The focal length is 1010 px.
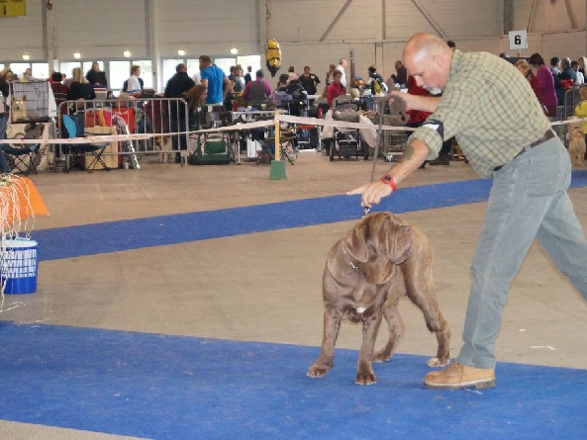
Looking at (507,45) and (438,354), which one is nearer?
(438,354)

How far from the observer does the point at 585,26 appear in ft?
88.7

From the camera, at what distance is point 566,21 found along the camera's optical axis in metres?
28.1

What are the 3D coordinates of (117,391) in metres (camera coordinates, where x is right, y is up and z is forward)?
(-0.81, -0.79, 4.67)

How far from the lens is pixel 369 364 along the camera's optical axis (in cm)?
465

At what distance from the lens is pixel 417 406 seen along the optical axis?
4.33m

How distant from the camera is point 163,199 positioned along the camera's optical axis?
517 inches

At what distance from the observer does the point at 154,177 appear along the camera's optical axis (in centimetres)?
1626

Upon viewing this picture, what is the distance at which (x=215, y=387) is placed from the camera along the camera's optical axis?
469cm

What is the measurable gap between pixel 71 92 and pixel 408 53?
15.7 metres

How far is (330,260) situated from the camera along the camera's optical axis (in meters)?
4.51

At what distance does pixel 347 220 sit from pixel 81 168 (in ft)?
27.3

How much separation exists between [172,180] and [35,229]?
5.43 m

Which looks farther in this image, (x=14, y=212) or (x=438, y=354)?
(x=14, y=212)

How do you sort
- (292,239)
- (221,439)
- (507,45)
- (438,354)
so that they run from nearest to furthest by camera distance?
(221,439), (438,354), (292,239), (507,45)

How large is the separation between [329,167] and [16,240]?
10.6 m

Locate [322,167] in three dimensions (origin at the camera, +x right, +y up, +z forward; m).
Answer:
(0.49, 0.90, 17.37)

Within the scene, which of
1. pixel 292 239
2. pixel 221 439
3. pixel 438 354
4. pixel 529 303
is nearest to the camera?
pixel 221 439

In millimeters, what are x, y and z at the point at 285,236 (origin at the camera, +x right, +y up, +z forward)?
(-75, -160, 9603)

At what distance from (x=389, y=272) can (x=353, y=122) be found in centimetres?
1352

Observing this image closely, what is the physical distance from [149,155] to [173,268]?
12623mm

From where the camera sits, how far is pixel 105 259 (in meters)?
8.56
